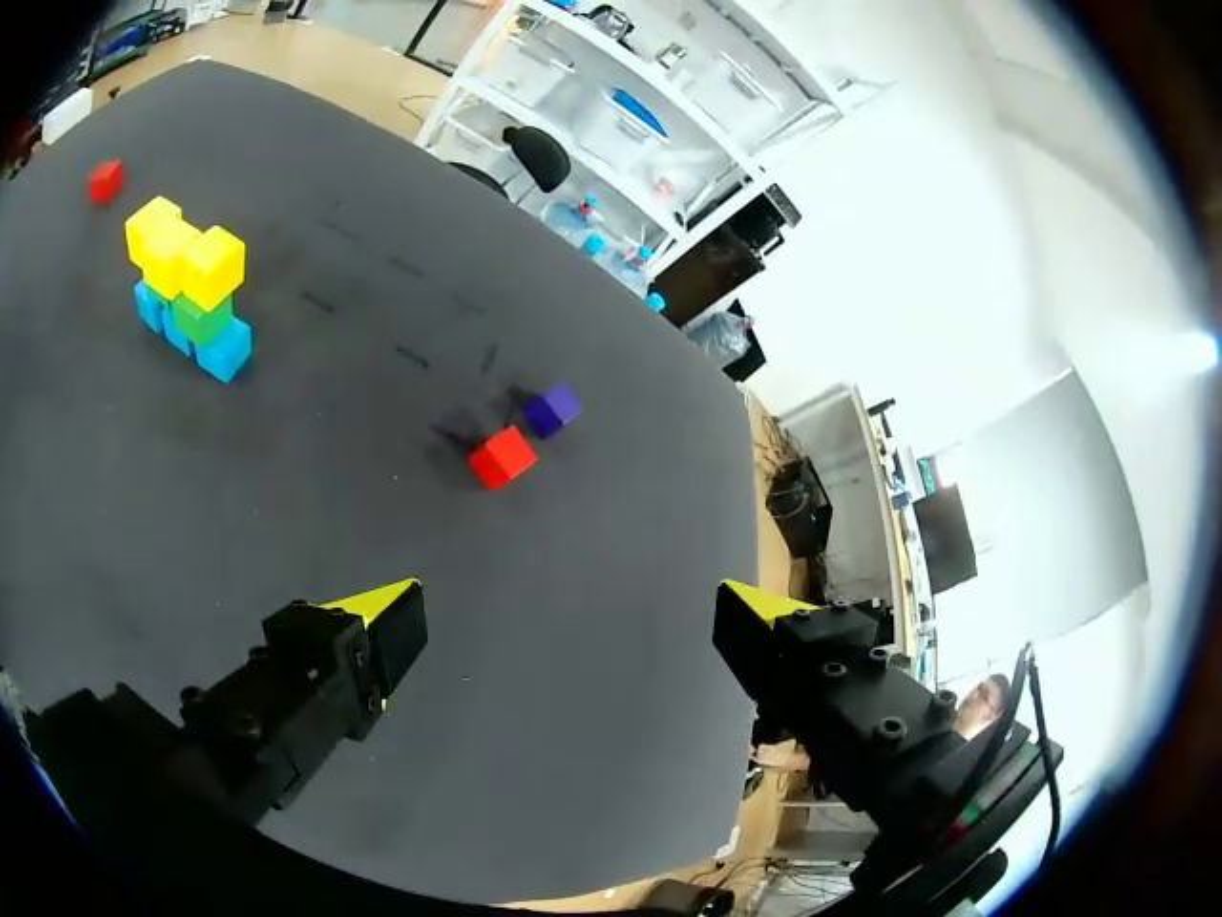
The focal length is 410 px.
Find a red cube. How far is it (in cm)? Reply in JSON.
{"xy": [506, 453], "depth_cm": 26.6}
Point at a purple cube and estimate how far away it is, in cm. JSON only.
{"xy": [548, 411], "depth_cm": 31.2}
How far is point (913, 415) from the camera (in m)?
2.154
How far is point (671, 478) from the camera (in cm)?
42.3
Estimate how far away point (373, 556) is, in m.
0.212
